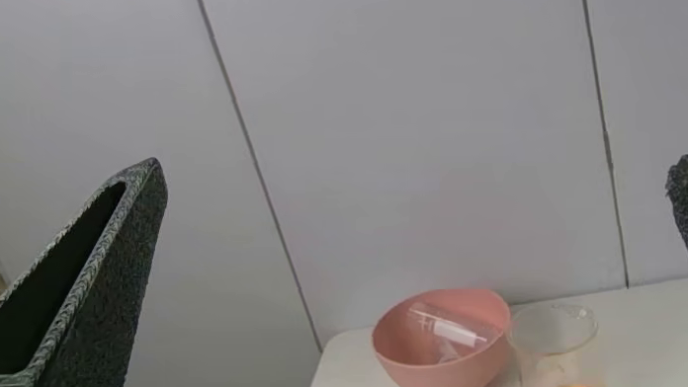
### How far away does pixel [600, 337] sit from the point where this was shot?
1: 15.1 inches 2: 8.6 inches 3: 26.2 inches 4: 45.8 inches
3

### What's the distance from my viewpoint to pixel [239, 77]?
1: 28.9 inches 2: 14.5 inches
1

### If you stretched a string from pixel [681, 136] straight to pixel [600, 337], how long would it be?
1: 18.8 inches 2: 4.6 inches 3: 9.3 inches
3

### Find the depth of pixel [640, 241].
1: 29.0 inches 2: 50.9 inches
1

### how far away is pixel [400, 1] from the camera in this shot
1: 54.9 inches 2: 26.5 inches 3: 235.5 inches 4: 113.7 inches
2

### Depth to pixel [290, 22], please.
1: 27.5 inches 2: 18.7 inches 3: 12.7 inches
1

